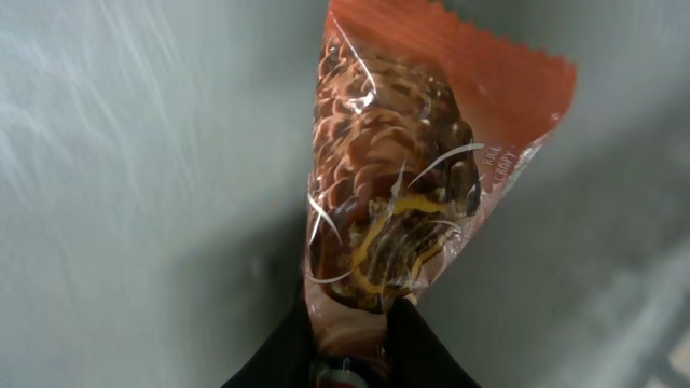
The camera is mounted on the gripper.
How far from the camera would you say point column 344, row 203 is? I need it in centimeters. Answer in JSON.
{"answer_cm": 7.7}
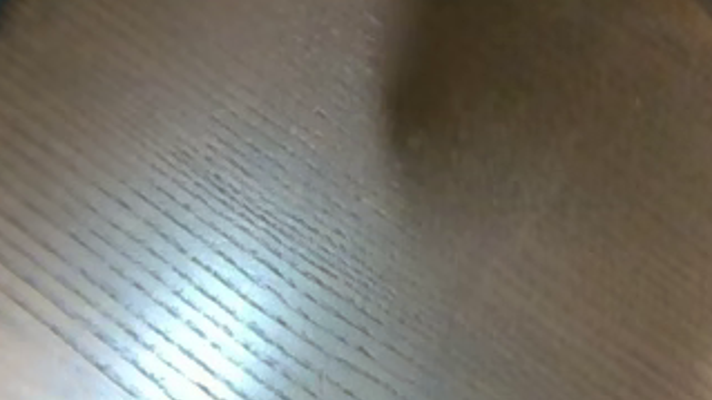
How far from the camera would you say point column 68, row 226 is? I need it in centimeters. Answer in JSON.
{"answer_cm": 22.2}
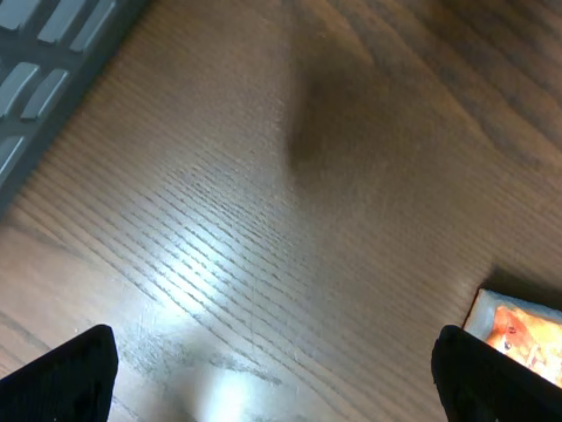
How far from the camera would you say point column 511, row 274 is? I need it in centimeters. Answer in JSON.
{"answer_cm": 21.9}
